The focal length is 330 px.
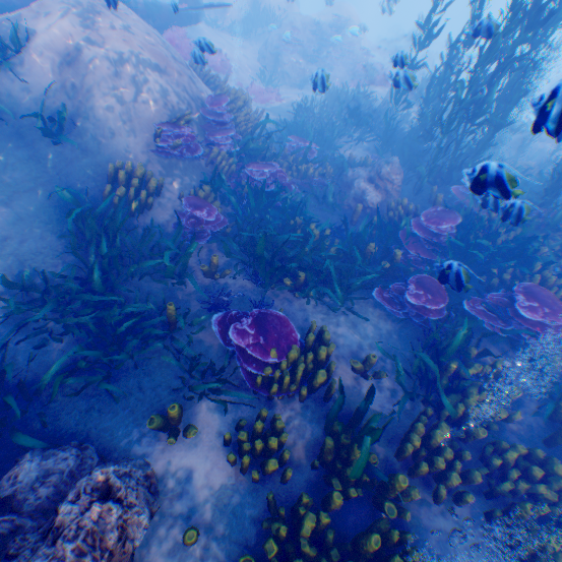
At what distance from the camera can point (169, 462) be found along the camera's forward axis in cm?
428

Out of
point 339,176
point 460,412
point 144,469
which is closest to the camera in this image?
point 144,469

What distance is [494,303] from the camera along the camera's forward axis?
705 centimetres

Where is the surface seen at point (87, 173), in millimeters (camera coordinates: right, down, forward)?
(-4354, -2423, 7089)

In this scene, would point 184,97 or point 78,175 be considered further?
point 184,97

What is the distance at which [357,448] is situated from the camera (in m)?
4.29

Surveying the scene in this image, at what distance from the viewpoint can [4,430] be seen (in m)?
4.15

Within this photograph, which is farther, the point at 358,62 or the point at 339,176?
the point at 358,62

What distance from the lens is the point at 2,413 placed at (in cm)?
429

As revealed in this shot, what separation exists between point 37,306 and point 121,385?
6.72ft

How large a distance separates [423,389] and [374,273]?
2.63m

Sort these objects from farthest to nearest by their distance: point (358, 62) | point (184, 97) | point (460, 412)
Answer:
point (358, 62)
point (184, 97)
point (460, 412)

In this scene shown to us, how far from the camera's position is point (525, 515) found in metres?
4.22

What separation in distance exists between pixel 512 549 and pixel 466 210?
708 cm

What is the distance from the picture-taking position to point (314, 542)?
4.00m

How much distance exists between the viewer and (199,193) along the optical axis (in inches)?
307

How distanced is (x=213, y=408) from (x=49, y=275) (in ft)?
12.7

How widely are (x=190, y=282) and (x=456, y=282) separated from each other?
499 cm

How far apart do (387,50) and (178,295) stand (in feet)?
170

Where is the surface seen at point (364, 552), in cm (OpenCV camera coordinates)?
(92, 302, 367)

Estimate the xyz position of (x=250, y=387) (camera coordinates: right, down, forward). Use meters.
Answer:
(-0.51, 1.74, 5.29)

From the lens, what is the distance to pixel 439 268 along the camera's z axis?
5836mm

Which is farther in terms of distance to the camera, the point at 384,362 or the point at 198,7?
the point at 198,7
